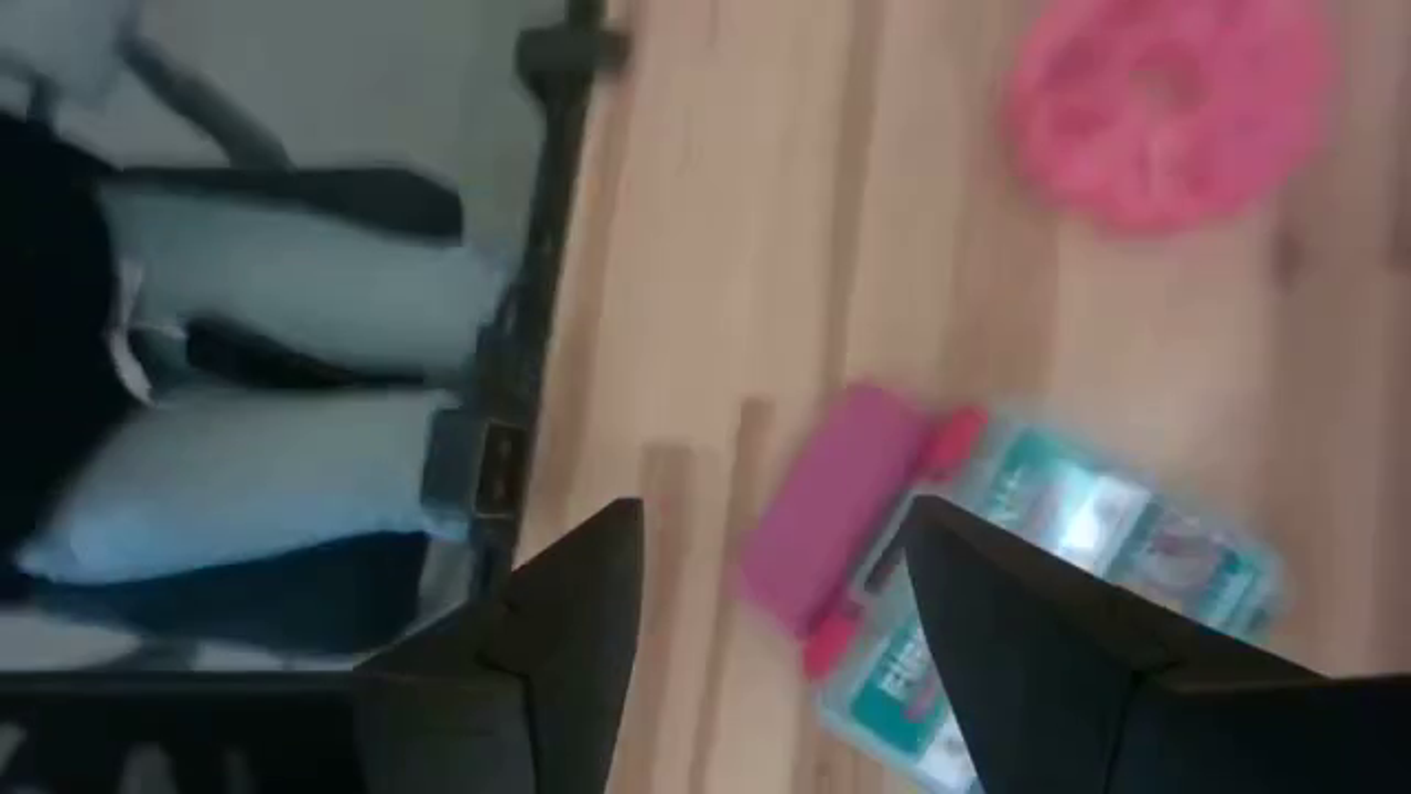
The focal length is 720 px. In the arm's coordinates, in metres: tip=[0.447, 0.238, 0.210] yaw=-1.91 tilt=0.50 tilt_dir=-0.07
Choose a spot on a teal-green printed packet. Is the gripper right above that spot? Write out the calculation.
Teal-green printed packet: pixel (1050, 499)
Where the gripper would land: (796, 503)
Gap right in the image: about 0.095 m
Gap up in the image: about 0.002 m
Image right, in the arm's axes = (cos(yaw), sin(yaw)) = (cos(-1.91), sin(-1.91)) = (-0.333, -0.943)
Image up, in the arm's axes = (-sin(yaw), cos(yaw)) = (0.943, -0.333)
Move = gap right * image right + gap up * image up = 0.095 * (-0.333, -0.943) + 0.002 * (0.943, -0.333) = (-0.030, -0.090) m
Target = tip + move = (0.447, 0.238) + (-0.030, -0.090) = (0.417, 0.148) m
Length of the move = sqrt((-0.030)^2 + (-0.090)^2) = 0.095 m
Lined up (within 0.02 m)? 0.095 >= 0.02, so no
